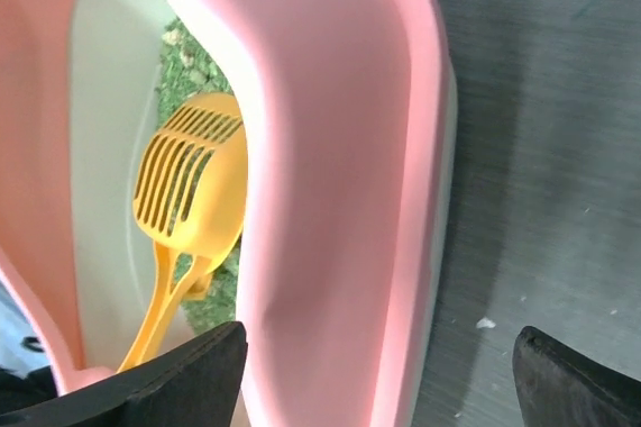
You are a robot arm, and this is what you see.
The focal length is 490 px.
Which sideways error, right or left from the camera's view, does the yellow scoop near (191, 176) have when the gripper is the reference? left
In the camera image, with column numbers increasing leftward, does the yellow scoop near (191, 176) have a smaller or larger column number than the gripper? larger
